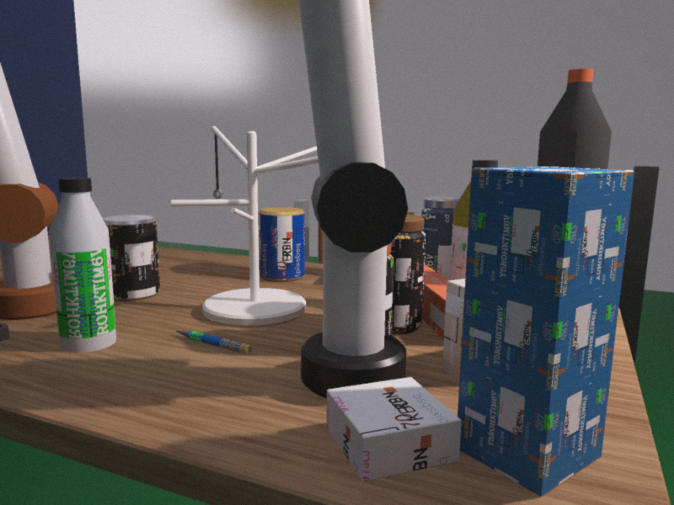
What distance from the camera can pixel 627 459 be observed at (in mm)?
375

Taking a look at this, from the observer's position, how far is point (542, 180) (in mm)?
309

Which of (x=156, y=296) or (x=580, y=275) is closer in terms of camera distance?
(x=580, y=275)

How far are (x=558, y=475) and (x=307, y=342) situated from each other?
233 mm

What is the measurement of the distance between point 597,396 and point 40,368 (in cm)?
48.3

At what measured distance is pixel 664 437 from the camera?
216.9 centimetres

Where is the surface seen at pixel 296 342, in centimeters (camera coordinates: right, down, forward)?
(-4.4, 9.9, 59.0)

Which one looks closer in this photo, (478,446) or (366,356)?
(478,446)

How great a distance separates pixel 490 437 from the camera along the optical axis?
1.181ft

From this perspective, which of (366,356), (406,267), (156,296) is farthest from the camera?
(156,296)

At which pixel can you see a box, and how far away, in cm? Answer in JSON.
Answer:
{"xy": [541, 317], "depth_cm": 32.0}

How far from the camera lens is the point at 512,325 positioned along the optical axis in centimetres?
33.7

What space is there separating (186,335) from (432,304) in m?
0.281

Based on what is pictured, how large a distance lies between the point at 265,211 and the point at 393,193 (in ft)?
1.432

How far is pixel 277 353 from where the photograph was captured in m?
0.559

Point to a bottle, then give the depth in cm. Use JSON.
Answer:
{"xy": [82, 270], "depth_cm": 54.2}

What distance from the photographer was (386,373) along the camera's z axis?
0.454m

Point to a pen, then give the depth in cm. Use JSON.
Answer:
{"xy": [217, 342], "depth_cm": 57.1}

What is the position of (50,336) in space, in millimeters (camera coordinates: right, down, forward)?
(-319, 93, 603)

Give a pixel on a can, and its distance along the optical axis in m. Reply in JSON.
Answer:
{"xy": [133, 257], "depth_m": 0.726}

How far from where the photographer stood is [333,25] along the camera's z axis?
0.410m
